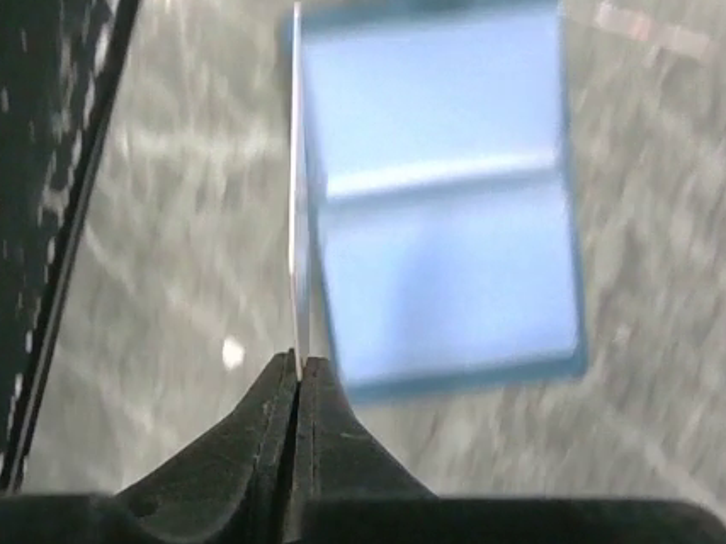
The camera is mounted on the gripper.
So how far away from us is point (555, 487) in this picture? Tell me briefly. Point (555, 487) sits 32.1cm from the camera.
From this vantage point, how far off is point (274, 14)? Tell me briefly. The z-distance from the camera to point (274, 14) is 28.4cm.
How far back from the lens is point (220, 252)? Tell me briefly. Point (220, 252) has a depth from the camera of 29.9cm.
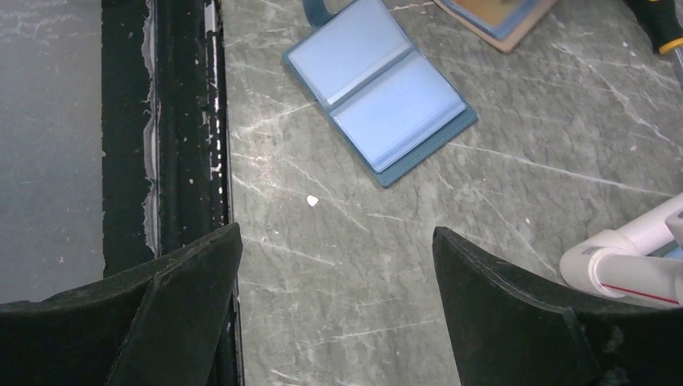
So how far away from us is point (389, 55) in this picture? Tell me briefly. Point (389, 55) sits 31.1cm from the camera.
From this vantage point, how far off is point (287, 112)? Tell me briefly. The z-distance from the camera to point (287, 112) is 32.3cm.
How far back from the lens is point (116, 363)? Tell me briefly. Point (116, 363) has a depth from the camera of 7.2cm.
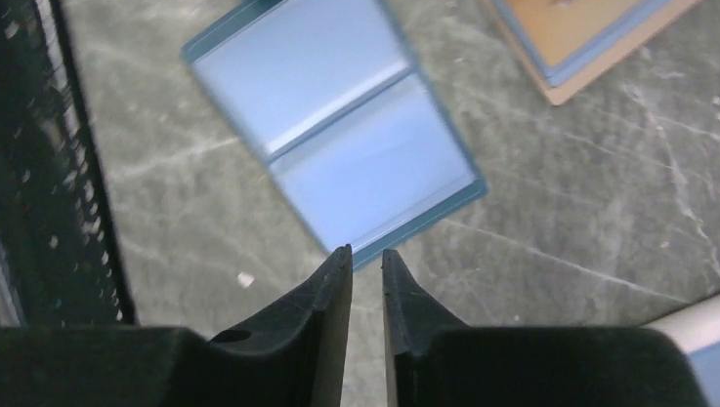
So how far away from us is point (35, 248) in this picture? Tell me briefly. Point (35, 248) sits 26.3cm from the camera.
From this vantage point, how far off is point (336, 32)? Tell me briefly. The z-distance from the camera to point (336, 32) is 21.1cm.
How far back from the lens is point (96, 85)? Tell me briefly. Point (96, 85) has a depth from the camera of 23.5cm.
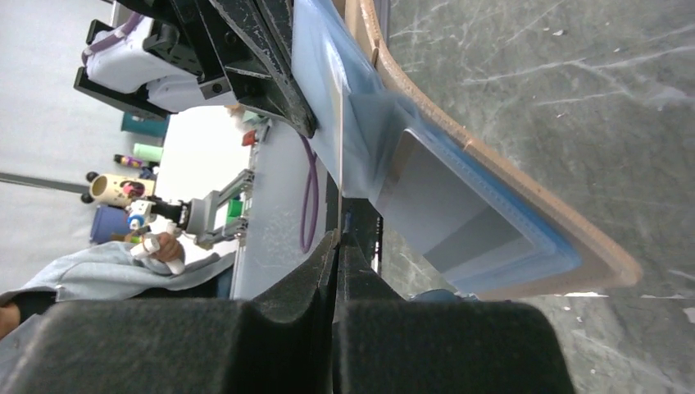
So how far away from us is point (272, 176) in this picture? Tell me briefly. Point (272, 176) sits 75.1cm from the camera.
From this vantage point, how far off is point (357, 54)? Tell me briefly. The z-distance from the camera to point (357, 54) is 12.5cm.
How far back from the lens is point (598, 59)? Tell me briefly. Point (598, 59) has a depth from the camera of 24.0cm.
